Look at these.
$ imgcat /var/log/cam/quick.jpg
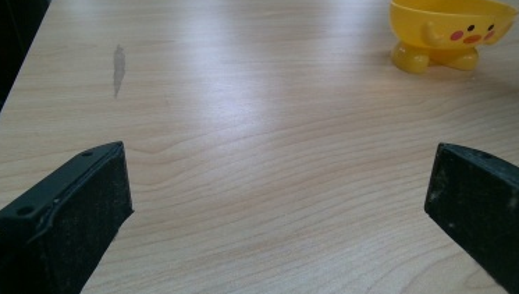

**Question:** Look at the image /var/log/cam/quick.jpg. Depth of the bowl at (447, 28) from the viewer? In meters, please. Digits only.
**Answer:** 0.268

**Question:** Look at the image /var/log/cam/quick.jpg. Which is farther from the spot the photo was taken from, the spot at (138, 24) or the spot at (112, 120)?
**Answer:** spot at (138, 24)

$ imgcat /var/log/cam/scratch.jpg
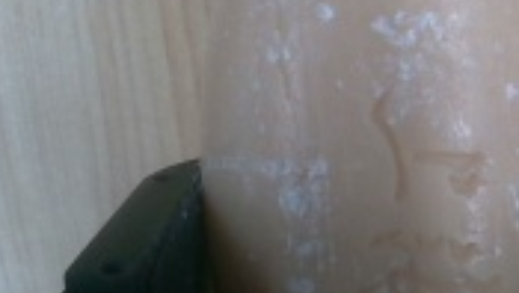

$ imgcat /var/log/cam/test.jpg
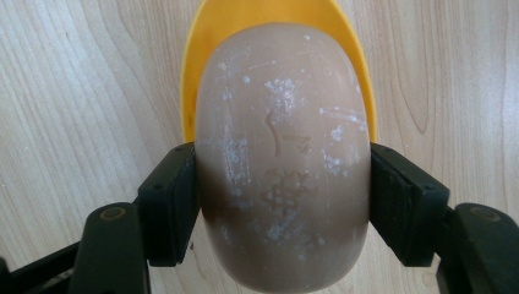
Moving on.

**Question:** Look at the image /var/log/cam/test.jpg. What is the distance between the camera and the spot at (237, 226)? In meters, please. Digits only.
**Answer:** 0.072

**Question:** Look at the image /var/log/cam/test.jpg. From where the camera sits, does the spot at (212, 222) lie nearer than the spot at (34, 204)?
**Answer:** Yes.

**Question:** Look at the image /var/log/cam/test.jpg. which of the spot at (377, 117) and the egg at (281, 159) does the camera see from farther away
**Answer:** spot at (377, 117)

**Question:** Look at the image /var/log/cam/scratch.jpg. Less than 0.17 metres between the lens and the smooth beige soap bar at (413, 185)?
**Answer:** Yes.

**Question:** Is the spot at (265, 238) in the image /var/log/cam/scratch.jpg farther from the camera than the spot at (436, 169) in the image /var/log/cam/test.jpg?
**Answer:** No.

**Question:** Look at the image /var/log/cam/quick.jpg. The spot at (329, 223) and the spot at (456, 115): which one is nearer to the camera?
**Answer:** spot at (329, 223)

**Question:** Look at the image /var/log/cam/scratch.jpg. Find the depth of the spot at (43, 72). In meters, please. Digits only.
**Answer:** 0.191

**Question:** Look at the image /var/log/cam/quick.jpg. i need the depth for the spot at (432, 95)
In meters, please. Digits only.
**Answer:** 0.272

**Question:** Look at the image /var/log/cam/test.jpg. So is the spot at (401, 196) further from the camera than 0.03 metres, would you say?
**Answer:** Yes.

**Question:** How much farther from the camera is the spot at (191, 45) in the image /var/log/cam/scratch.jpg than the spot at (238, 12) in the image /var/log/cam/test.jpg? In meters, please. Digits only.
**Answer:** 0.102

